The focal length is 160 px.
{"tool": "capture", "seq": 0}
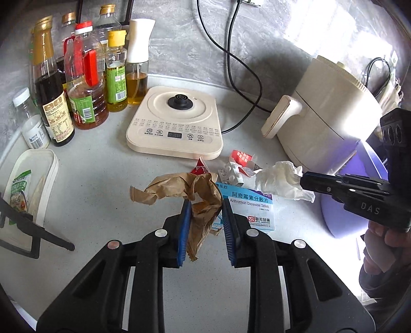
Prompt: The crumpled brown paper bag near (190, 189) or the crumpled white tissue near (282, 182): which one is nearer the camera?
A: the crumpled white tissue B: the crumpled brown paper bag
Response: B

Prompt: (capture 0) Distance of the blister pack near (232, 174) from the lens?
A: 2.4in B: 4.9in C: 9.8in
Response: C

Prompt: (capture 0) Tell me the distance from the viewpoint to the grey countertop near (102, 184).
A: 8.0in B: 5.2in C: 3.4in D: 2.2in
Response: A

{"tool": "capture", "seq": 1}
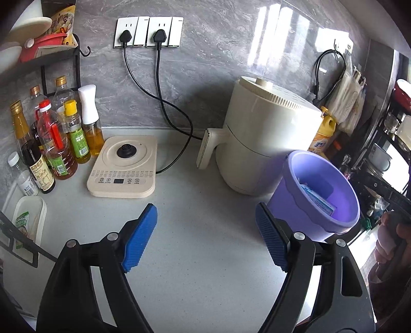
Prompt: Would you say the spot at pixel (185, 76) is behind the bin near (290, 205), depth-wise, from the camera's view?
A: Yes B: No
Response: A

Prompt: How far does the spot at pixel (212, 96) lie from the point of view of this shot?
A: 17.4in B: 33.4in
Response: A

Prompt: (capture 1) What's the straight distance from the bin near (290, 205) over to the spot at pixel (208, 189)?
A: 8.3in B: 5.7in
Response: A

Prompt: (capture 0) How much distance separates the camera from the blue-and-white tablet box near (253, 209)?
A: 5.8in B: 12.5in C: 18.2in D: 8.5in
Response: D

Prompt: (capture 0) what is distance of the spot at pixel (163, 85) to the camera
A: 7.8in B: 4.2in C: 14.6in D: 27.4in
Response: C

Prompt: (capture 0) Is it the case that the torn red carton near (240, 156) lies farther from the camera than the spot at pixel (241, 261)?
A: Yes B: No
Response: A

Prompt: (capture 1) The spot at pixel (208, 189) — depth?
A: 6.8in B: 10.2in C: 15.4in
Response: C

